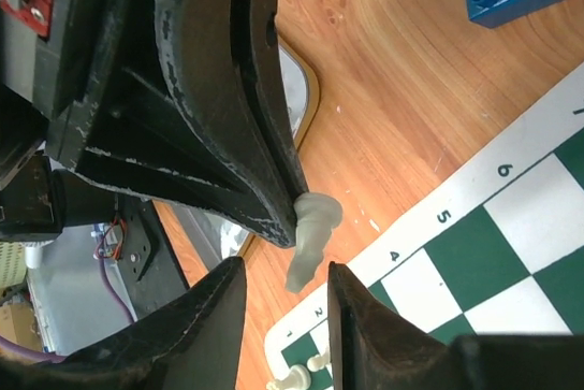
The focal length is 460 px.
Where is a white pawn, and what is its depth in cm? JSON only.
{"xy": [296, 380], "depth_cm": 30.5}
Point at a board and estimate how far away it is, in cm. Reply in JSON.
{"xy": [550, 246], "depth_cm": 18.7}
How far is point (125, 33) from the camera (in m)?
0.08
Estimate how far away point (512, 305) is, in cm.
20.1
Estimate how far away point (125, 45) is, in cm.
8.4
